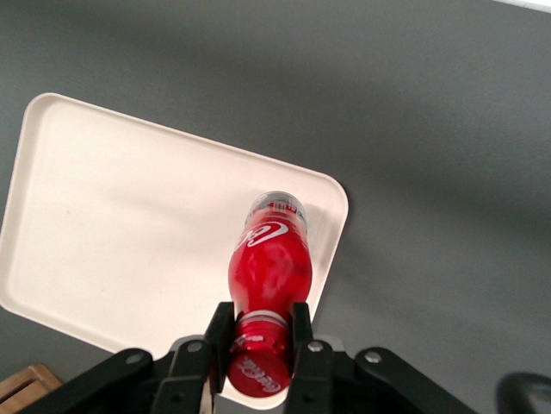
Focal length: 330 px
Give me the direct distance from the tray at pixel <129, 224> to the coke bottle at pixel <269, 262>.
roughly 274 millimetres
Camera-to-spot at <358, 346> range?
roughly 361 millimetres
Report the depth value at the tray at pixel <129, 224>.
roughly 385 millimetres
